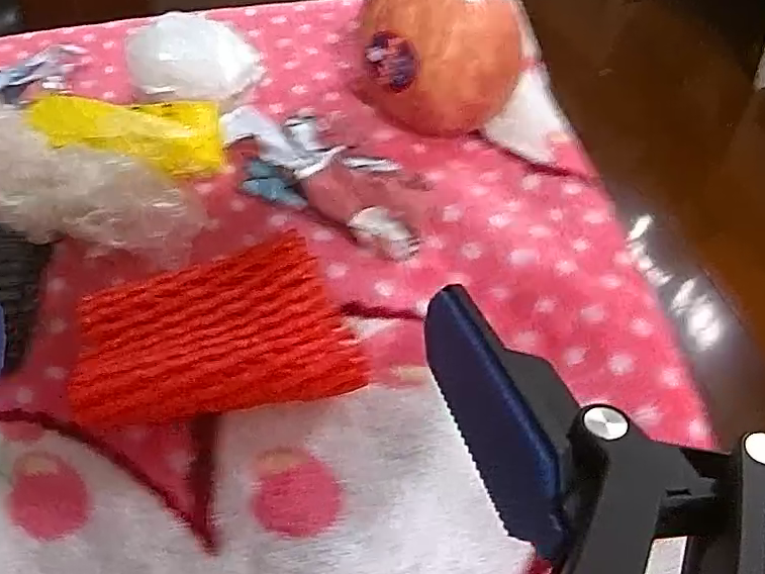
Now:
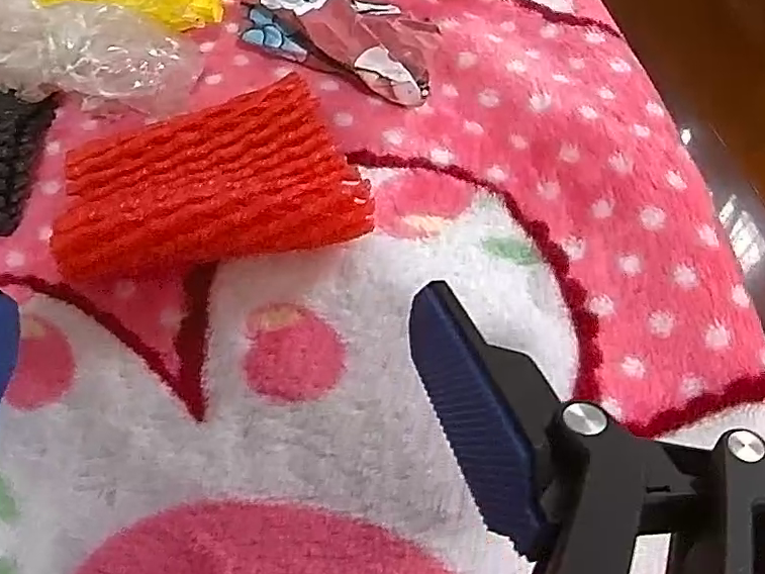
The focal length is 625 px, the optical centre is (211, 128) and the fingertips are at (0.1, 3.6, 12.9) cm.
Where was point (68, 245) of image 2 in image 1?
[85, 397]
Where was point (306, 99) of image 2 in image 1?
[305, 257]
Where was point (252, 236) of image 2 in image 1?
[259, 392]
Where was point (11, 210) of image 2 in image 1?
[18, 347]
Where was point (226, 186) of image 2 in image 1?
[234, 344]
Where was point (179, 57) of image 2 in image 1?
[184, 208]
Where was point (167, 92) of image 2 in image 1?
[172, 242]
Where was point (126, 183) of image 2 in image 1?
[138, 336]
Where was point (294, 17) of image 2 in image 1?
[293, 175]
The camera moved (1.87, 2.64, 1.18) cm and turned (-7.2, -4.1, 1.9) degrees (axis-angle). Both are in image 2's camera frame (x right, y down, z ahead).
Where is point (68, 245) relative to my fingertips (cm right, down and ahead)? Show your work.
Same point in image 1: (85, 397)
Lens distortion: large, but it has little effect on this depth
Without the rotation = (85, 397) rotated by (7.2, 4.1, -1.9) degrees = (143, 309)
Shift in x = 143 - 68 = 75 px
Pixels from centre = 143 - 211 = -68 px
Depth = (focal length * move right - pixels from centre * move ahead) / shift = (625 * 1.87 - (-68) * 1.18) / 75 = (1168.75 - (-80.24)) / 75 = 1248.99 / 75 = 16.7 cm
Right of the camera ~ -4.0 cm
Down from the camera ~ 3.2 cm
From the fingertips = (right, down, depth) - fingertips = (-4.0, 3.2, 16.7) - (0.1, 3.6, 12.9) = (-4.1, -0.4, 3.8) cm
If I closed now, would that point be between the fingertips? no
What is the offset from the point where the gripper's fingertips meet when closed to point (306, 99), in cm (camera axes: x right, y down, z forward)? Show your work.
Same point in image 1: (305, 257)
Lens distortion: small
Without the rotation = (305, 257) rotated by (7.2, 4.1, -1.9) degrees = (352, 174)
Shift in y = 174 - 99 = 75 px
Pixels from centre = 174 - 128 = 46 px
Depth = (focal length * move down - pixels from centre * move ahead) / shift = (625 * 2.64 - 46 * 1.18) / 75 = (1650 - 54.28) / 75 = 1595.72 / 75 = 21.3 cm
Right of the camera = (x - centre x) * depth / focal length = (306 - 211) * 21.3 / 625 = 3.2 cm
Down from the camera = (y - centre y) * depth / focal length = (99 - 128) * 21.3 / 625 = -1.0 cm
From the fingertips = (right, down, depth) - fingertips = (3.2, -1.0, 21.3) - (0.1, 3.6, 12.9) = (3.1, -4.6, 8.4) cm
If I closed now, would that point be between the fingertips? no
